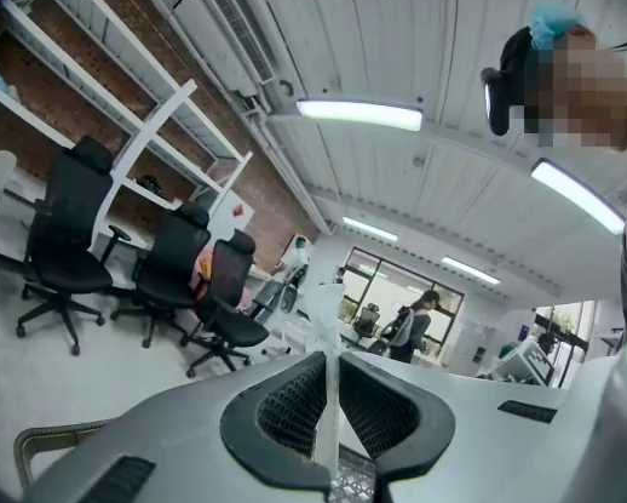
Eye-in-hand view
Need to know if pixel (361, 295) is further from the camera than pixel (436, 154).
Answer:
Yes.
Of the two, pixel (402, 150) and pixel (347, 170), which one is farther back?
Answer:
pixel (347, 170)
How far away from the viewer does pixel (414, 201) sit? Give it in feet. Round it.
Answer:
9
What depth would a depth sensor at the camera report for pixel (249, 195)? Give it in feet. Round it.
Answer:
10
